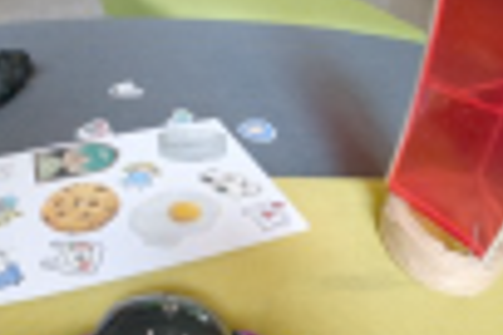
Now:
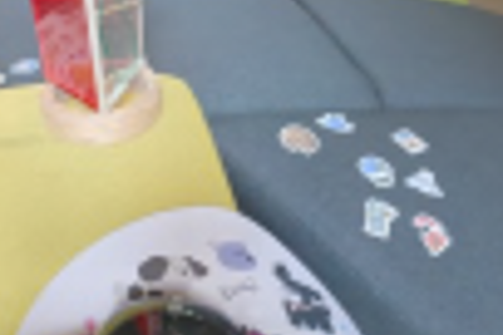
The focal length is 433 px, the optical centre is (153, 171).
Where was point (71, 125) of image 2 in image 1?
[447, 272]
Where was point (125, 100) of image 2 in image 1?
[497, 243]
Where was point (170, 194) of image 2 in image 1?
out of view
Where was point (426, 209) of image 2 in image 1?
out of view
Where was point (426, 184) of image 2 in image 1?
out of view
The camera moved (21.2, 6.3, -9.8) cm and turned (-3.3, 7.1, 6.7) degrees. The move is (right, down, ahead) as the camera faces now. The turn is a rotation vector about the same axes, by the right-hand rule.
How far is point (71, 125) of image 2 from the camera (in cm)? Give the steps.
In image 1: (447, 272)
Lens distortion: too large to triangulate
Estimated depth ≈ 32.3 cm
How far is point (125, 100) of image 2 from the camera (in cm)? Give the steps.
In image 1: (497, 243)
Lens distortion: too large to triangulate
Estimated depth ≈ 32.6 cm
